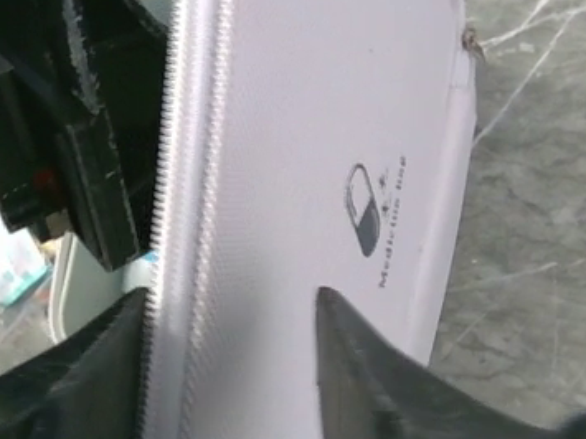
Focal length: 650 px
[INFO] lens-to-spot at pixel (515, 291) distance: 40.4cm
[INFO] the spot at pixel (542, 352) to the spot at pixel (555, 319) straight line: 2.1cm
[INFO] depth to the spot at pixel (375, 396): 8.4cm
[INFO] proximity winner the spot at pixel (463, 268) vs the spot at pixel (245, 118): the spot at pixel (245, 118)
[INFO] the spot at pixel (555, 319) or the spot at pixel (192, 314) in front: the spot at pixel (192, 314)
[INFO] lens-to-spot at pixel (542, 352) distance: 39.7cm
